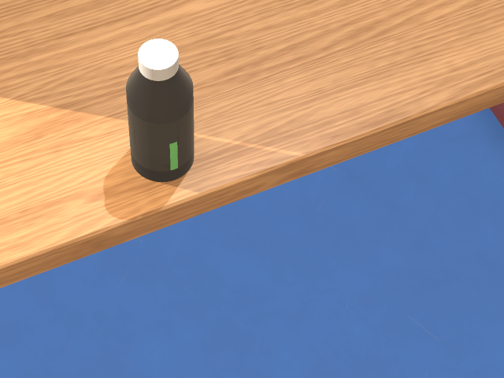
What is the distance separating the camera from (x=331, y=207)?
1.961 metres

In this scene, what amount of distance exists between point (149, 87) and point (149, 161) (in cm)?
8.3

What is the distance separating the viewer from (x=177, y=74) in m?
1.065

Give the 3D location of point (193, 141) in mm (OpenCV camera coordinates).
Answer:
(-47, -38, 1135)

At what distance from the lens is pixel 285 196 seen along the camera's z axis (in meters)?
1.970

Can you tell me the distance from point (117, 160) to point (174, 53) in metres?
0.138

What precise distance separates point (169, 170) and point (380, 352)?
774 mm

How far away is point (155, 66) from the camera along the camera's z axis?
1.046 m

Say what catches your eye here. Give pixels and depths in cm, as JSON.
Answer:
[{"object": "bottle", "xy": [161, 113], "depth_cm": 107.1}]

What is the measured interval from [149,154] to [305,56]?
187mm

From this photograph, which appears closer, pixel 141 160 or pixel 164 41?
pixel 164 41

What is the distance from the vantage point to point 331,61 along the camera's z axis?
4.005 ft

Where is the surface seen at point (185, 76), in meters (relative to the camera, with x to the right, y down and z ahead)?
(-0.050, -0.085, 1.077)

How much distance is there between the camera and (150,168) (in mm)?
1133

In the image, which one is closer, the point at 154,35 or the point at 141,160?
the point at 141,160

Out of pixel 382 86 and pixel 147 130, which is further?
pixel 382 86

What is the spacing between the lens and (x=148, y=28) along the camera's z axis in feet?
4.056

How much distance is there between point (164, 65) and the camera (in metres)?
1.047
